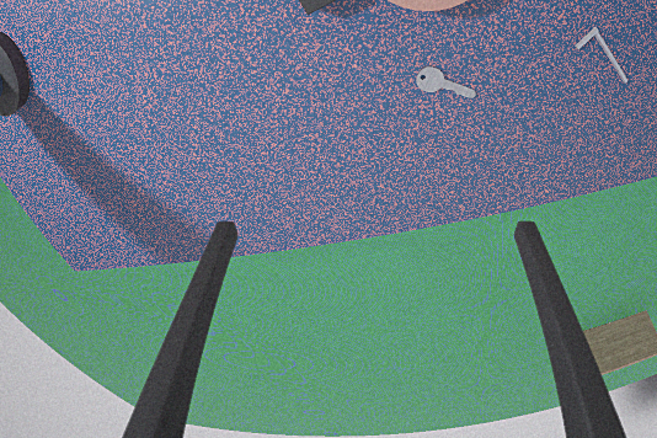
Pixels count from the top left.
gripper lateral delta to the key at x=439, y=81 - Right 47 millimetres.
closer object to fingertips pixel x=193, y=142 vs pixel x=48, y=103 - Pixel x=193, y=142.
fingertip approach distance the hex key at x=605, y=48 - 168 millimetres.
